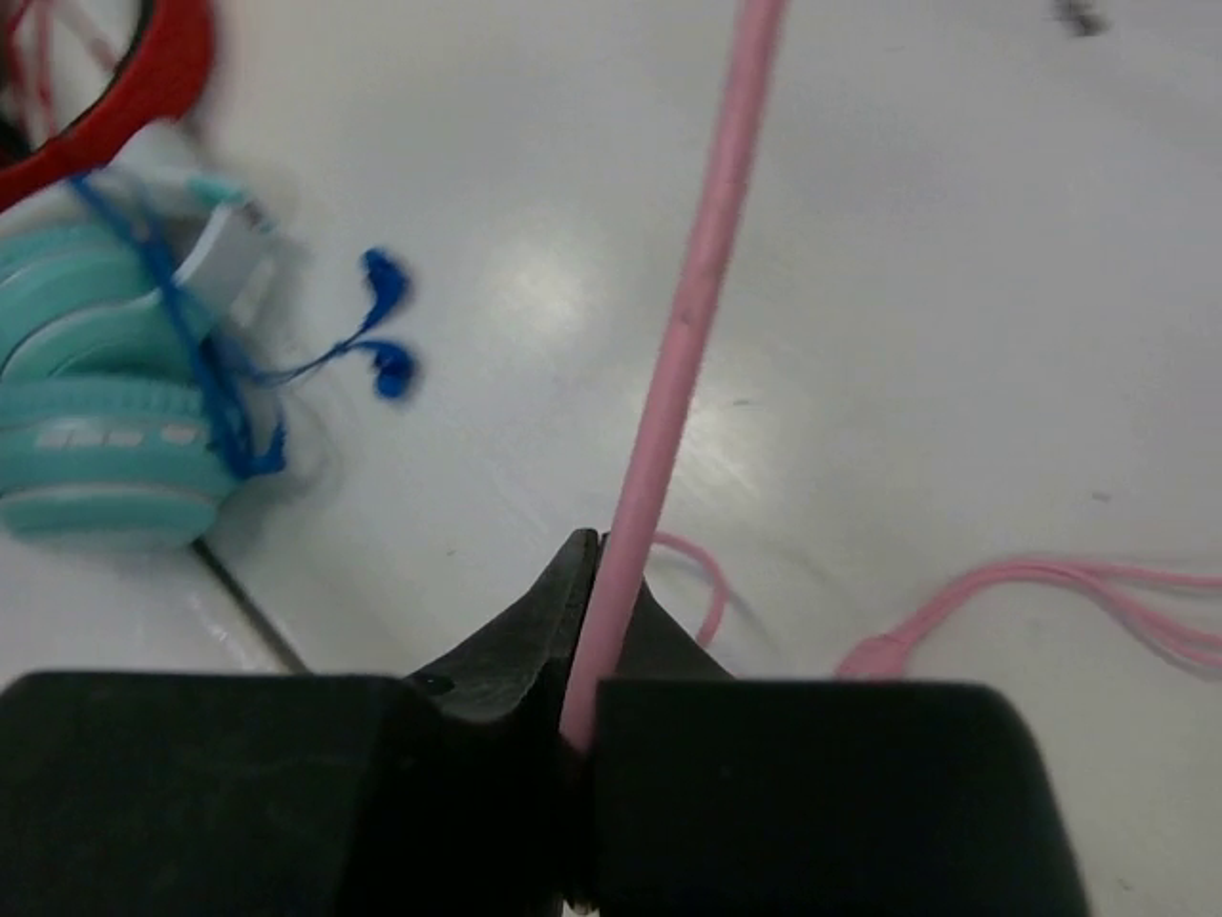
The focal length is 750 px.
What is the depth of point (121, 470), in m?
0.250
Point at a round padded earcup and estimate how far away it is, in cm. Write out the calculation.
Location: (107, 463)
Opposite edges: (118, 379), (118, 547)
Span in pixels = 547 - 379 = 168 px
Actual span ≈ 6.1 cm
Distance from the camera = focal length × actual span / span in pixels = 750 × 6.1 / 168 = 27.2 cm
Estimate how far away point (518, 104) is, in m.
0.318
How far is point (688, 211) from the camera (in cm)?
29.5
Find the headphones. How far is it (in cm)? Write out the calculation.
Location: (125, 367)
Opposite edges: (208, 176), (208, 528)
Span in pixels = 528 - 176 = 352 px
Actual span ≈ 13.9 cm
Distance from the camera = focal length × actual span / span in pixels = 750 × 13.9 / 352 = 29.6 cm
